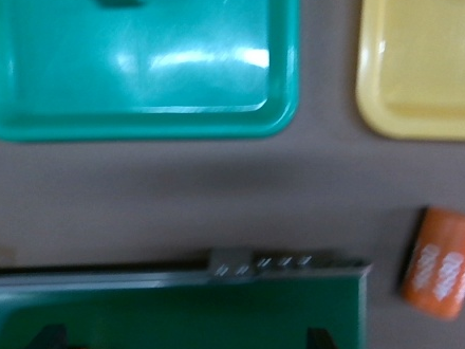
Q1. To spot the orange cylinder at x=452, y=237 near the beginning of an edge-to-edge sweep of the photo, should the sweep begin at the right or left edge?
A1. right

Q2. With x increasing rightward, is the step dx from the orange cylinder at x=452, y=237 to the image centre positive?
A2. no

